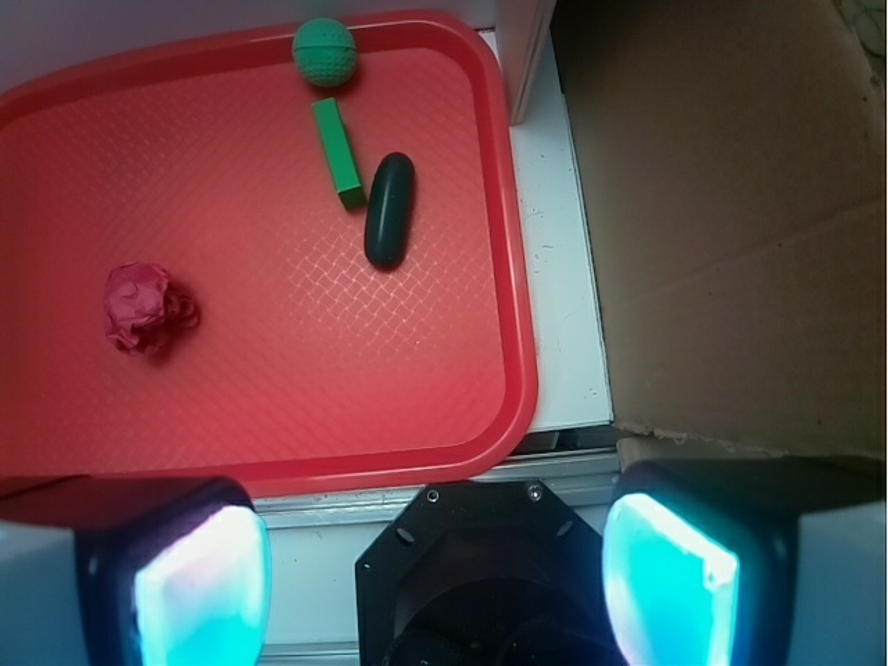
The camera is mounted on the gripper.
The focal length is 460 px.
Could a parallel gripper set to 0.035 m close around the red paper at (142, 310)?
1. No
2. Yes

1

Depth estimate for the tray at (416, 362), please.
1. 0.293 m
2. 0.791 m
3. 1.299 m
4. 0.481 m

1

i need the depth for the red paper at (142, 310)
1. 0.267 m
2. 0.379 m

1

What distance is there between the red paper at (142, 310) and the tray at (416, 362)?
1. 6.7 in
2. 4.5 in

1

